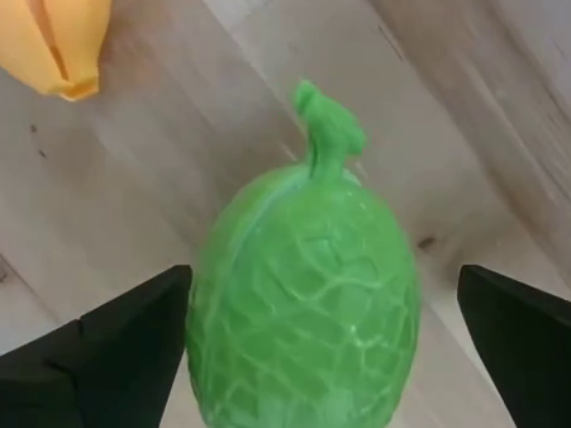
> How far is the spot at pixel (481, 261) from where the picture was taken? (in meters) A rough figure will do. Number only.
0.11
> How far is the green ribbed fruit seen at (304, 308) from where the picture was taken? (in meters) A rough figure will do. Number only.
0.08
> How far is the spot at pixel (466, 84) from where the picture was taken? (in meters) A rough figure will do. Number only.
0.10
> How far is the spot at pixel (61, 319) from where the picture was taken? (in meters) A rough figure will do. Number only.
0.12
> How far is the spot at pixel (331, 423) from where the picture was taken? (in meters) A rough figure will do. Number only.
0.08
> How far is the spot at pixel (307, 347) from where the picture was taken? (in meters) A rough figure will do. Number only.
0.08
